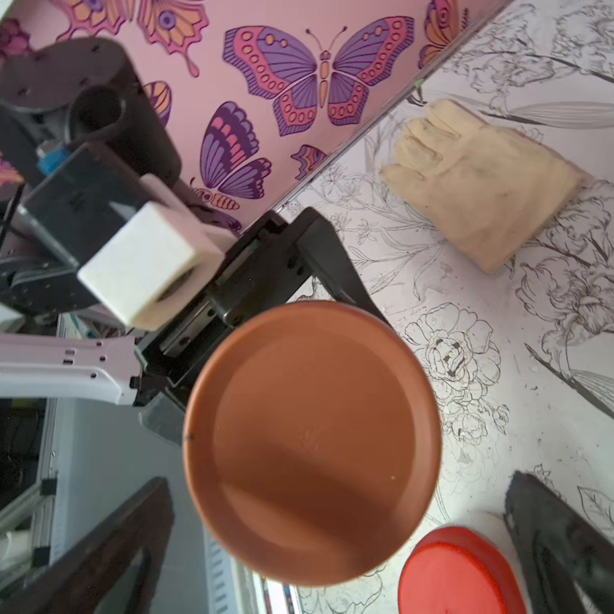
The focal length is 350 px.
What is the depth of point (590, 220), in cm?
34.6
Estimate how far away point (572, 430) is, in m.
0.299
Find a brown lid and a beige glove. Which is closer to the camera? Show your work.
Brown lid: pixel (311, 427), depth ≈ 10.8 cm
Beige glove: pixel (482, 180), depth ≈ 41.1 cm
Comparison: 10.8 < 41.1
Closer: brown lid
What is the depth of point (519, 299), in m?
0.356
